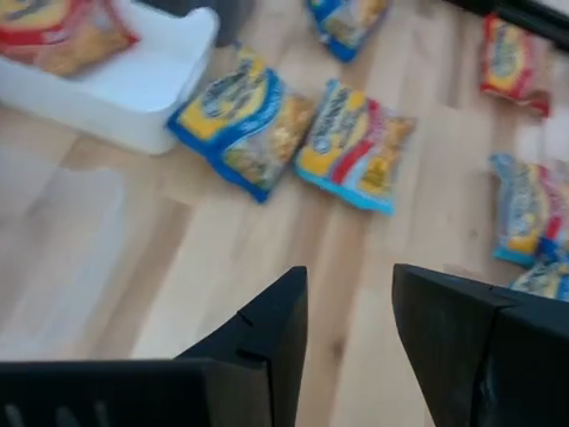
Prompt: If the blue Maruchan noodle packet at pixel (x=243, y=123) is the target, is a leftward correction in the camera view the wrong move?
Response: no

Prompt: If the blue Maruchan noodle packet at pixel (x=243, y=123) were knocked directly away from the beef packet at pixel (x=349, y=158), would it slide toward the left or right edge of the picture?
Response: left

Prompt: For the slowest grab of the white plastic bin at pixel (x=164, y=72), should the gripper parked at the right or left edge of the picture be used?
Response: right

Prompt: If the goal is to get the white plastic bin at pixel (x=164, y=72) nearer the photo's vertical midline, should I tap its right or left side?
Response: left

